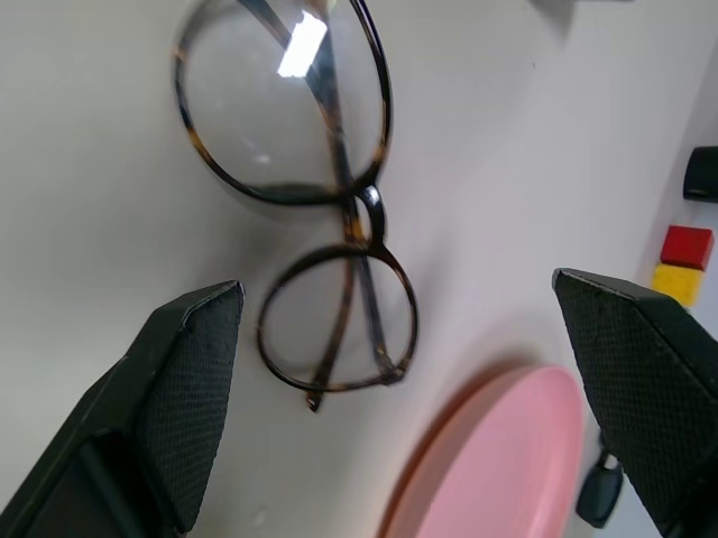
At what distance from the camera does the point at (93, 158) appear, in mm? 92 millimeters.
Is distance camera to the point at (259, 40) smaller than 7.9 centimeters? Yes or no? No.
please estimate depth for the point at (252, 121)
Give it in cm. 11.5 centimeters.
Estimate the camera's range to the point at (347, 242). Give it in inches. 5.8 inches.
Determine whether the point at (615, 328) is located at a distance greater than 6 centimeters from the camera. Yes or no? Yes.
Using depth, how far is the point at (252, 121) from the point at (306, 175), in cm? 2.2 centimeters.
